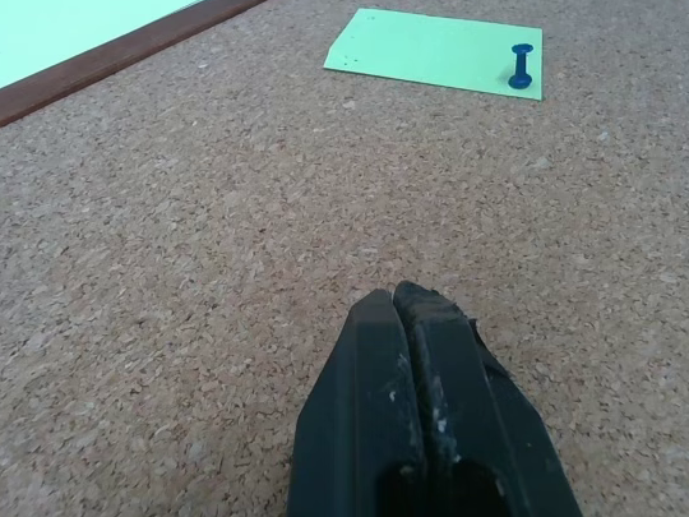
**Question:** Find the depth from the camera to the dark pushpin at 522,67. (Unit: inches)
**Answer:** 6.5

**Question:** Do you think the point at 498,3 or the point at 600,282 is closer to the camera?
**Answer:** point at 600,282

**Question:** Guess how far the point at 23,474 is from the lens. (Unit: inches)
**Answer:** 3.8

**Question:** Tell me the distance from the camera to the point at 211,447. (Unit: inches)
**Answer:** 4.0

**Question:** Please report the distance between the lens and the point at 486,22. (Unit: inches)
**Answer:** 8.7

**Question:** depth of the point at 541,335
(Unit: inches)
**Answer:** 4.1

